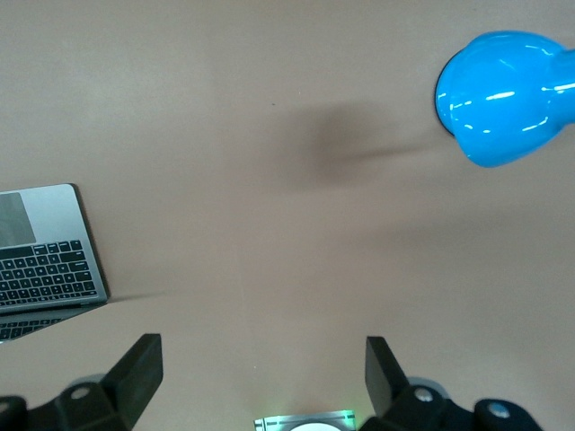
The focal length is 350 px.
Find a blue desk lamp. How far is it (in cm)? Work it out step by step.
Position in the image: (503, 100)
Opposite edges: (504, 31), (504, 163)
Span in pixels = 163 − 31 = 132 px
Real span ≈ 11.4 cm
Depth = focal length × real span / span in pixels = 350 × 11.4 / 132 = 30.2 cm
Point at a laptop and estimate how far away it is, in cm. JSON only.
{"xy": [45, 260], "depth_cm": 56.9}
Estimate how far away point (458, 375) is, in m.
0.654
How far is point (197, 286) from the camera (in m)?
0.595
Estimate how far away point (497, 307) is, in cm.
61.4
